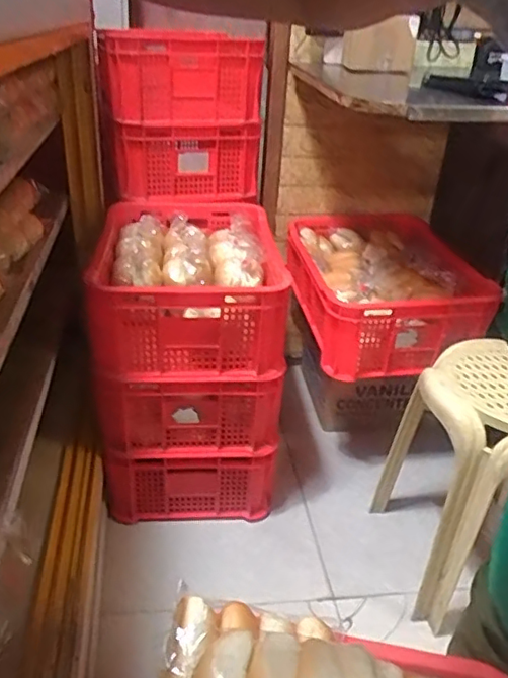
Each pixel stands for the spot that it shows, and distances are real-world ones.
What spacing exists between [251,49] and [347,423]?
89.9 centimetres

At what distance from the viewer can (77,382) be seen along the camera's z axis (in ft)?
3.782

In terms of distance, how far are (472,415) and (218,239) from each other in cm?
65.0

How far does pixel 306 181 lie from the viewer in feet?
4.837

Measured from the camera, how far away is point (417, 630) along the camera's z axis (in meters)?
1.039

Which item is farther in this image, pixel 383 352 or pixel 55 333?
pixel 383 352

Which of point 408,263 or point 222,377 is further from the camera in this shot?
point 408,263

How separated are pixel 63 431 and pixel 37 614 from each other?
0.389m

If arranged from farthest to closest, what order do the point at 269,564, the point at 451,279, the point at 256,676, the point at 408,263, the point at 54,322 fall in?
1. the point at 408,263
2. the point at 451,279
3. the point at 269,564
4. the point at 54,322
5. the point at 256,676

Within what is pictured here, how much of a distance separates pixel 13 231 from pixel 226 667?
714 millimetres

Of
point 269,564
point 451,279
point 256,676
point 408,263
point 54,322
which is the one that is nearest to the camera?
point 256,676

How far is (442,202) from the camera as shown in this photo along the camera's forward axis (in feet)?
4.938

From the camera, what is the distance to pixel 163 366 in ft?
3.438

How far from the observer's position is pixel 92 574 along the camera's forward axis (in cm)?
98.7

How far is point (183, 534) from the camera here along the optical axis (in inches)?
46.85

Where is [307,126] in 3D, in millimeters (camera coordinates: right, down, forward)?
(127, -511, 1416)

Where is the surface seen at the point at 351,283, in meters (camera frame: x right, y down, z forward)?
(0.215, -0.122, 1.297)

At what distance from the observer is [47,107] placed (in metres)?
1.084

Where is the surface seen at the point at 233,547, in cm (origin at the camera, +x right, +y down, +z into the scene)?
(-4.2, 42.1, 116.9)

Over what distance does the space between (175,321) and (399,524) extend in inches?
25.73

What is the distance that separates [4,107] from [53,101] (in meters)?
0.331

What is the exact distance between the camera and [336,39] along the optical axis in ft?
4.240

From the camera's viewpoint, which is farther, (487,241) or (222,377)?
(487,241)
